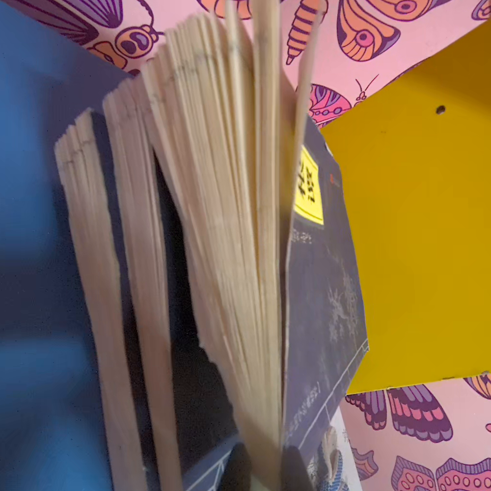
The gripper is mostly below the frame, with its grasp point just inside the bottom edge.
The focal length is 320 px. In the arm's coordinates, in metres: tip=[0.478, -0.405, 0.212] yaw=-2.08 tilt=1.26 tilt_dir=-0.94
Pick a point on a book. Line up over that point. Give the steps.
Book: at (239, 313)
Where the gripper would land: (210, 471)
Offset right in the picture ≈ -0.034 m (measured parallel to the ground, though from here the point appears right of the landing spot)
Offset up in the picture ≈ 0.027 m
Picture right, in the arm's axes = (cos(yaw), sin(yaw)) = (cos(-2.08), sin(-2.08)) = (-0.487, -0.873)
Picture up, in the arm's axes = (-sin(yaw), cos(yaw)) = (0.873, -0.487)
Move = offset right × picture right + offset up × picture up = -0.034 × (-0.487, -0.873) + 0.027 × (0.873, -0.487) = (0.040, 0.017) m
Target = tip + move = (0.478, -0.405) + (0.040, 0.017) = (0.518, -0.388) m
Length of the move = √(0.040² + 0.017²) = 0.043 m
Lined up to begin with (within 0.02 m)? 0.043 ≥ 0.02, so no
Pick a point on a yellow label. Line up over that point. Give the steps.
Yellow label: at (306, 204)
Where the gripper would land: (210, 471)
Offset right in the picture ≈ 0.015 m
Offset up in the picture ≈ 0.101 m
Picture right, in the arm's axes = (cos(yaw), sin(yaw)) = (cos(-2.08), sin(-2.08)) = (-0.487, -0.873)
Picture up, in the arm's axes = (-sin(yaw), cos(yaw)) = (0.873, -0.487)
Move = offset right × picture right + offset up × picture up = 0.015 × (-0.487, -0.873) + 0.101 × (0.873, -0.487) = (0.081, -0.062) m
Target = tip + move = (0.478, -0.405) + (0.081, -0.062) = (0.559, -0.467) m
Length of the move = √(0.081² + (-0.062)²) = 0.102 m
Lined up to begin with (within 0.02 m)? 0.102 ≥ 0.02, so no
